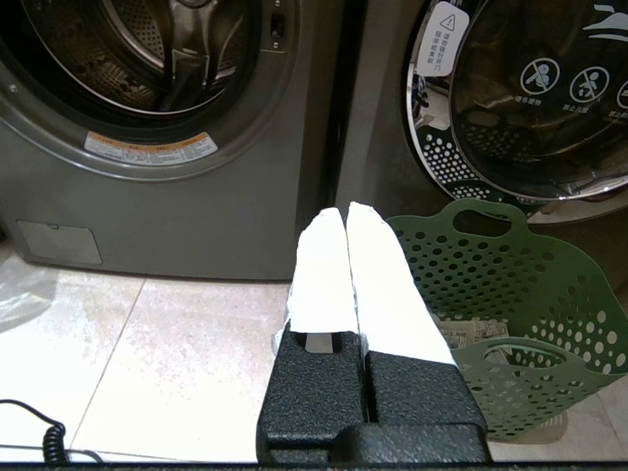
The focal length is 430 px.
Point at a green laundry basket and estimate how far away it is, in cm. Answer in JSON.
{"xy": [519, 279], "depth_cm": 83.3}
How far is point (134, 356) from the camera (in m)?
0.856
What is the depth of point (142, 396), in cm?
80.0
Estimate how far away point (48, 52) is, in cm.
76.7
